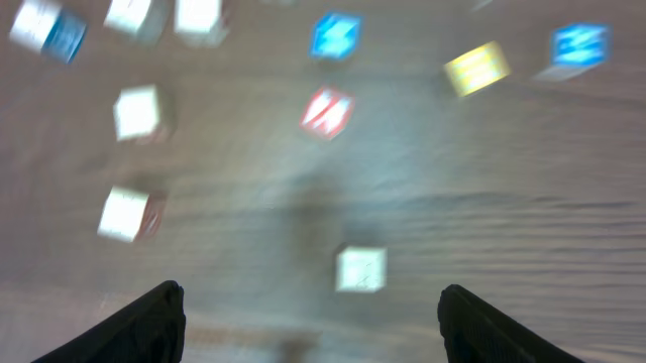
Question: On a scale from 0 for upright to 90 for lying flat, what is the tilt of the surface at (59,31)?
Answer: 2°

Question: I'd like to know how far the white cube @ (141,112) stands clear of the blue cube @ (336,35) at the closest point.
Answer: 4.9 in

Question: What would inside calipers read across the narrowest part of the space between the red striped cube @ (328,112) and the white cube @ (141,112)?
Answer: 4.3 in

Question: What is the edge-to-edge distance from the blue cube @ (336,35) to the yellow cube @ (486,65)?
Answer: 2.9 in

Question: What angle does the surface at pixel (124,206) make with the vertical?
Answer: 86°

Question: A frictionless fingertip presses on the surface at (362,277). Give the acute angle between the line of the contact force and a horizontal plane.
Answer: 89°

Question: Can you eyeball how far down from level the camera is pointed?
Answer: 87°

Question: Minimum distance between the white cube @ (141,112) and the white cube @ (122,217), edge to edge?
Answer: 1.4 in

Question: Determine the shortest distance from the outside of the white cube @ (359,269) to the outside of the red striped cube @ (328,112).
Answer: 3.3 in

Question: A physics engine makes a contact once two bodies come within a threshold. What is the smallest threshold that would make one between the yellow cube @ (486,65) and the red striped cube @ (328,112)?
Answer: 3.1 in

